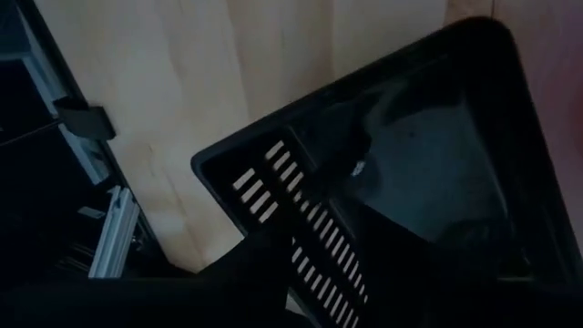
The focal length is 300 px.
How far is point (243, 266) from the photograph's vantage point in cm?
6.2

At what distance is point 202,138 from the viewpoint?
19.2cm

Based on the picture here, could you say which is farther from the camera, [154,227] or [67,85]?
[154,227]

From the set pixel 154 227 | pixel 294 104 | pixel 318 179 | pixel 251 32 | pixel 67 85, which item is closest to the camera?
pixel 294 104

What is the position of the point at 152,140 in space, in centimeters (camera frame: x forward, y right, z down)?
(21.6, -10.1, -1.8)

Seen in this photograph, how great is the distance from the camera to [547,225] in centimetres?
7.4

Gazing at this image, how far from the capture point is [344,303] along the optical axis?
0.171 meters

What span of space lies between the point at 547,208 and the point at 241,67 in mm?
131

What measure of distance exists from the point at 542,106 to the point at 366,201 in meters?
0.087

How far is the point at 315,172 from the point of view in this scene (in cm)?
16.1

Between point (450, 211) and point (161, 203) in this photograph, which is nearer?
point (450, 211)

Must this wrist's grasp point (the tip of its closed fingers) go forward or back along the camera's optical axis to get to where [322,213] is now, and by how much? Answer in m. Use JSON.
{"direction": "forward", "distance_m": 0.058}

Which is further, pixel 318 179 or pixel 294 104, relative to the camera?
pixel 318 179

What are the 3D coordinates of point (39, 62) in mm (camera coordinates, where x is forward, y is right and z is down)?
(221, -189, -78)

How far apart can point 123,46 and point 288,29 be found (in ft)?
0.361

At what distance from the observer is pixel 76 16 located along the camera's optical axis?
0.583 feet

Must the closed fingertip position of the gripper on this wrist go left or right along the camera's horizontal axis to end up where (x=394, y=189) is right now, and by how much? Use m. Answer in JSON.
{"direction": "right", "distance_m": 0.043}

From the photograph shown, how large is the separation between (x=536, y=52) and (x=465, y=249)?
9.9 cm

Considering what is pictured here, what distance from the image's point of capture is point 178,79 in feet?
0.565

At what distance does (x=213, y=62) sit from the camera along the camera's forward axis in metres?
0.155

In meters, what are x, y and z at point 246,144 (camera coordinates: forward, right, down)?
(0.105, -0.016, -0.008)

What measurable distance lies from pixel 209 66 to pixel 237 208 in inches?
3.10

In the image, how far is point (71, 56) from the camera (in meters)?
0.201

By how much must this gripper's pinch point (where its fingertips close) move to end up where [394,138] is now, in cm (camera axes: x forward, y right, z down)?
(2.9, 3.8, -3.1)

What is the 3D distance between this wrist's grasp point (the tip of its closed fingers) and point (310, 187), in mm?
49

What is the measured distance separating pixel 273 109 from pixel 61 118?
0.196 m

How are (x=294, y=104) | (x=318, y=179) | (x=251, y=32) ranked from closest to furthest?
1. (x=294, y=104)
2. (x=251, y=32)
3. (x=318, y=179)
